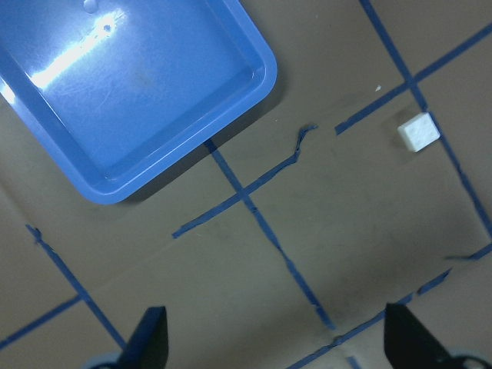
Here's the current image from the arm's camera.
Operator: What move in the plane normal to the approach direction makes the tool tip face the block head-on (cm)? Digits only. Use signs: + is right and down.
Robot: [18.7, -8.9]
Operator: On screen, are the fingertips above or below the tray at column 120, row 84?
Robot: below
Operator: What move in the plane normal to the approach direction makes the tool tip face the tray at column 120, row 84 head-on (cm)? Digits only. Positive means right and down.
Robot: [-16.2, -14.5]
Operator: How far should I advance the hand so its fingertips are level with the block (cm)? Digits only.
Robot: 26.7
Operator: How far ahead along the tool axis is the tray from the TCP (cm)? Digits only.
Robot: 27.5
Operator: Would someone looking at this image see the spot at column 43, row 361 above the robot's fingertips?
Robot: no
